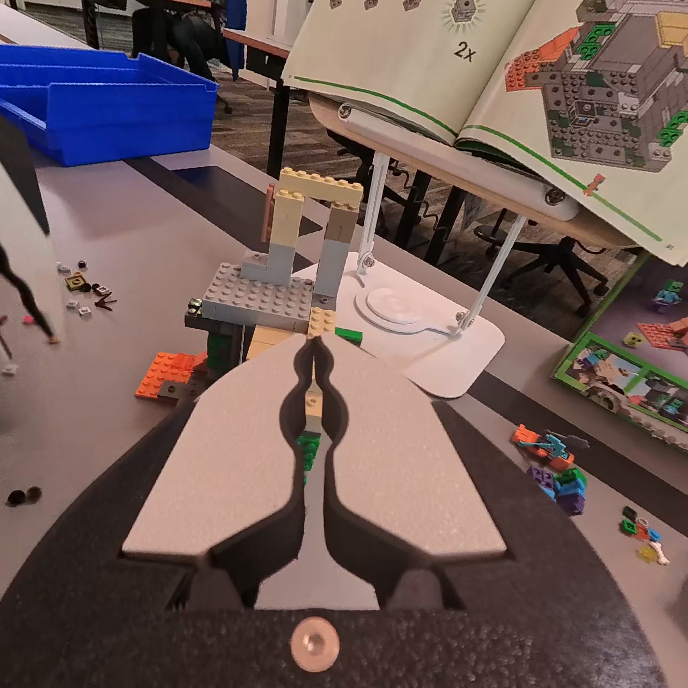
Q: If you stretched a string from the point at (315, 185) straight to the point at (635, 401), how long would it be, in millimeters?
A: Somewhere around 348 mm.
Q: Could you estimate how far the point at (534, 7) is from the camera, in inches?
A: The point at (534, 7) sits about 11.5 in away.
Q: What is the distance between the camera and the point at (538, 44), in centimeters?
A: The depth is 27.8 cm.
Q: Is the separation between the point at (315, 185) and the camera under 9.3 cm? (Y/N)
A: N
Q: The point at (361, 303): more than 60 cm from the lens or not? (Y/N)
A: N
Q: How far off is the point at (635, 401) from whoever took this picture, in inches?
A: 15.0 in.
